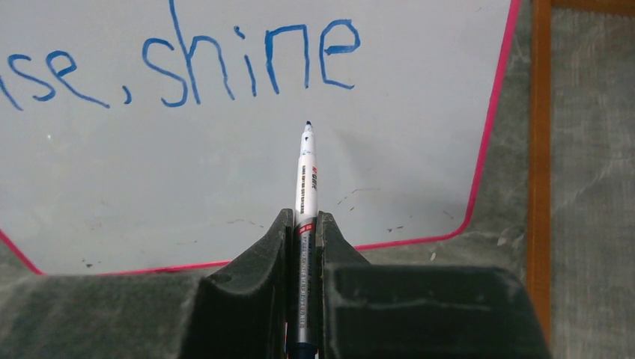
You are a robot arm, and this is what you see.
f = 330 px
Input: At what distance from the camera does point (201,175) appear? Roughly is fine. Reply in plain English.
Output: The camera is 26 cm from point (201,175).
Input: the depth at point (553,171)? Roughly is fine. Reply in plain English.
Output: I'd estimate 36 cm.
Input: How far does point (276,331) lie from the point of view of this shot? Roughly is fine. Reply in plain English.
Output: Its depth is about 8 cm.
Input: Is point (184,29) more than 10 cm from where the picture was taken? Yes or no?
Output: yes
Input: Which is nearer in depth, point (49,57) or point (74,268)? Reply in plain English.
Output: Point (49,57) sits closer.
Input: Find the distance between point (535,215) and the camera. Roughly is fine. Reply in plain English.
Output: I'd say 33 cm.
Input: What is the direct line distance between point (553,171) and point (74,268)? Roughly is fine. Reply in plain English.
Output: 50 cm
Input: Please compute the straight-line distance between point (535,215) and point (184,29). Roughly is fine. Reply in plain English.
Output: Roughly 35 cm.
